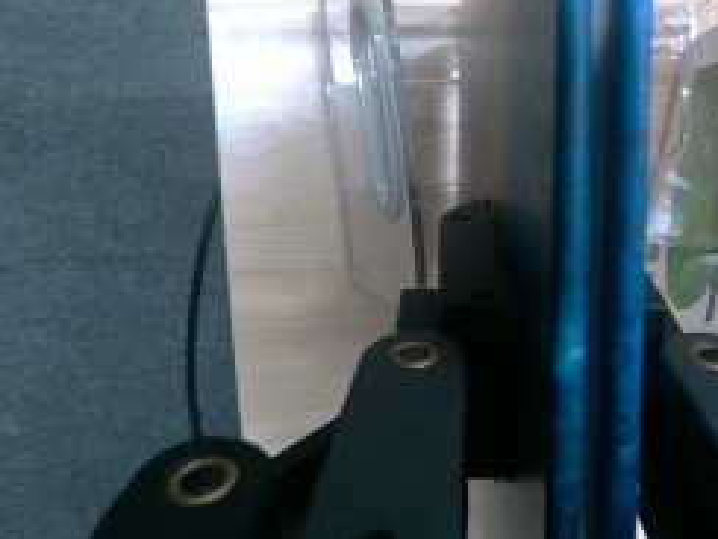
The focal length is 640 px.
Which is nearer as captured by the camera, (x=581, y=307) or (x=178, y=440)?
(x=581, y=307)

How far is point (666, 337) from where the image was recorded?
77 millimetres

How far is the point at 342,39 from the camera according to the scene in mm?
338

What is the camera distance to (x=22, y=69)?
0.922m

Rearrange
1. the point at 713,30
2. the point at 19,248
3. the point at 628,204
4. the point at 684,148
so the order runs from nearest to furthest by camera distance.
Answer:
the point at 628,204, the point at 713,30, the point at 684,148, the point at 19,248

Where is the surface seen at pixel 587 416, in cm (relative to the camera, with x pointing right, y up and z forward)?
(2.4, -1.6, 6.6)

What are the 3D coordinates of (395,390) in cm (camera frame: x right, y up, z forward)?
(0.4, -1.3, 7.1)

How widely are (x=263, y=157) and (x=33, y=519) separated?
84.8 centimetres

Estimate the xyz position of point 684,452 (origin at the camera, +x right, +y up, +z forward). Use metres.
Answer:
(0.035, -0.020, 0.065)

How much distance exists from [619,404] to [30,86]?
1.012 metres

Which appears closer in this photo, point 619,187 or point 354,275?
point 619,187

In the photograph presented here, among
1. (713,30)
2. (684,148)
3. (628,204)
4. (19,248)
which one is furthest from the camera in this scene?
(19,248)

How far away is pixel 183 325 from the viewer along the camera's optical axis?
3.208 ft

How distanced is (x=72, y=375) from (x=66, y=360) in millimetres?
22

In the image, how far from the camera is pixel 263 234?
34.2cm

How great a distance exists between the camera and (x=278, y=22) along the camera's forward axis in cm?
33.3

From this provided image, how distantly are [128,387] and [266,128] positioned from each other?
2.406 ft

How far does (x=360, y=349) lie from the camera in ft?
1.164

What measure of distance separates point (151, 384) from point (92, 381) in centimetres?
7.6

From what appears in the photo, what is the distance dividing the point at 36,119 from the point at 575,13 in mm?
995

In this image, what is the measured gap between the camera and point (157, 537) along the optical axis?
5.7 centimetres

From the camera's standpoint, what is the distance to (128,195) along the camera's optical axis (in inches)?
37.51

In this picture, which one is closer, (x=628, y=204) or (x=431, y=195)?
(x=628, y=204)
